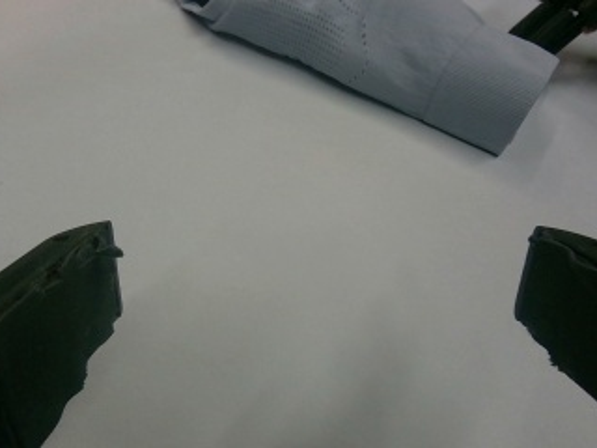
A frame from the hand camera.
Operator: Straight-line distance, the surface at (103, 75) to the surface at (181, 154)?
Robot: 0.103 m
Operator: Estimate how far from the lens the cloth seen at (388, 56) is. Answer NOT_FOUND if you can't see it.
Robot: 0.269 m
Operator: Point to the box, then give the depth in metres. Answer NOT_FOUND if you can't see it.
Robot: NOT_FOUND
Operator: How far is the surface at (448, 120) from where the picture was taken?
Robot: 0.263 m
